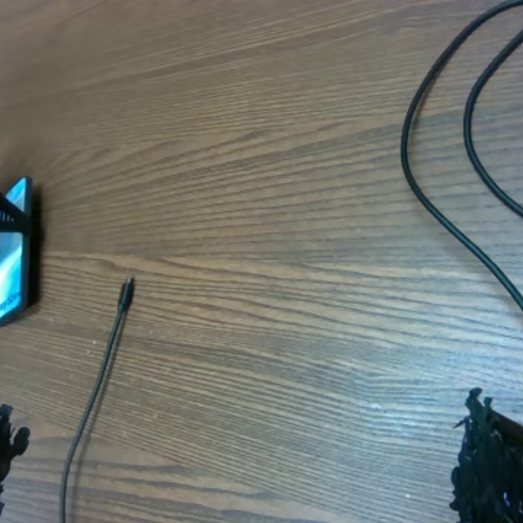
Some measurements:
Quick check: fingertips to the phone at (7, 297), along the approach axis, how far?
0.34 m
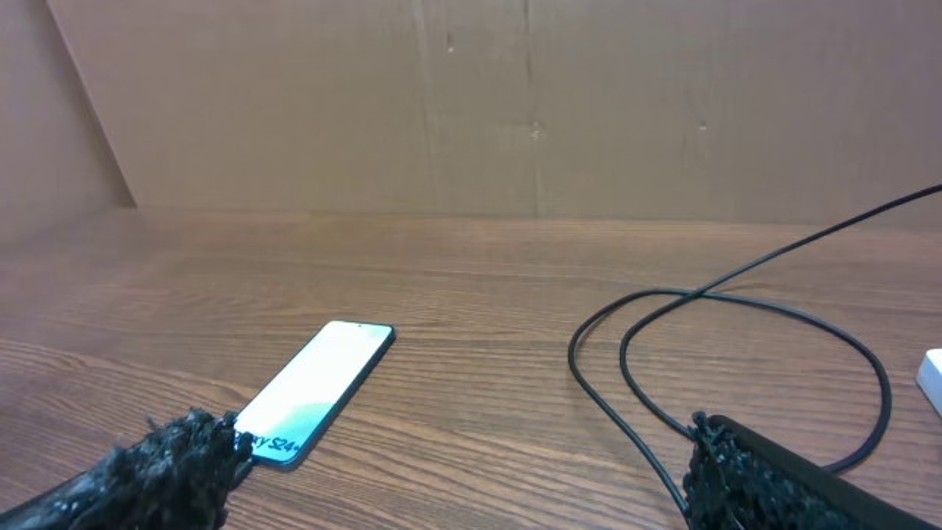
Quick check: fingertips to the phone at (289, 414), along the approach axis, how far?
0.21 m
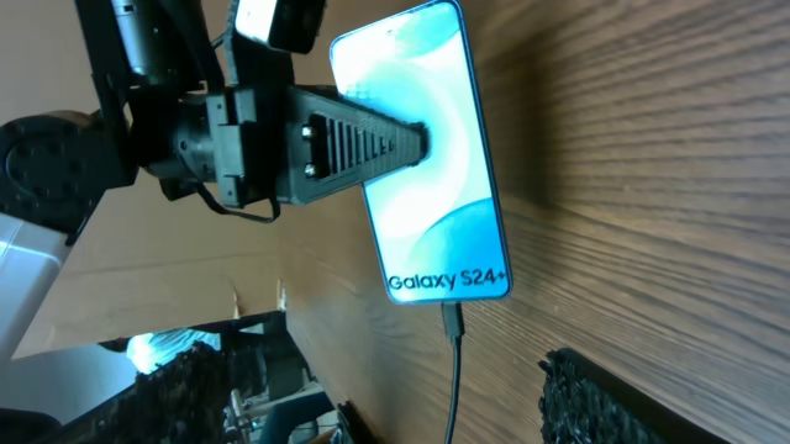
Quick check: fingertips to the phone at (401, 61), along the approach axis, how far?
0.15 m
